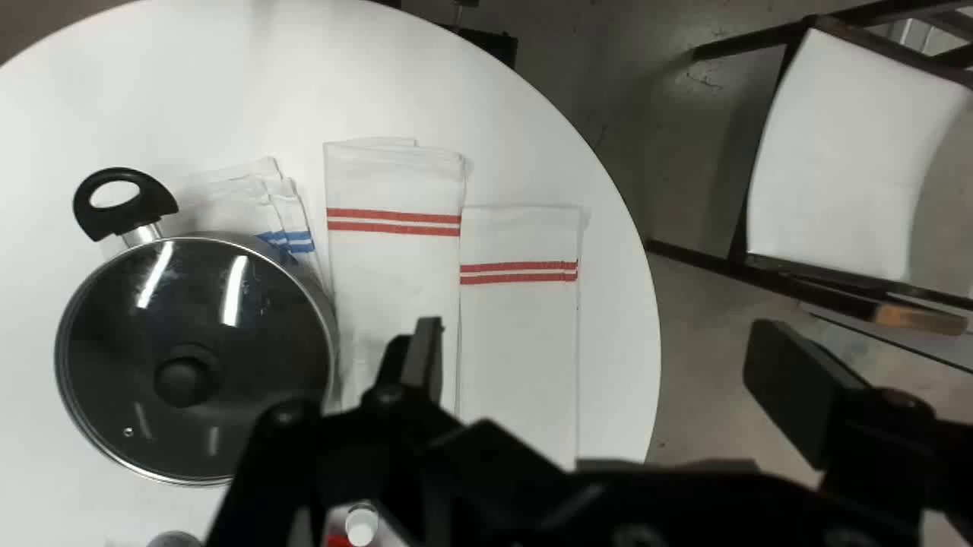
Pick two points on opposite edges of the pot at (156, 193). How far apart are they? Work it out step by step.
Actual size ≈ 25.0 cm
Edge pixels: (110, 457), (236, 234)
Apparent size = √((236 - 110)² + (457 - 234)²) = 256 px
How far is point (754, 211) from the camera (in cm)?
97.7
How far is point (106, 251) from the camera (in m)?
0.594
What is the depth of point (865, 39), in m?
0.945
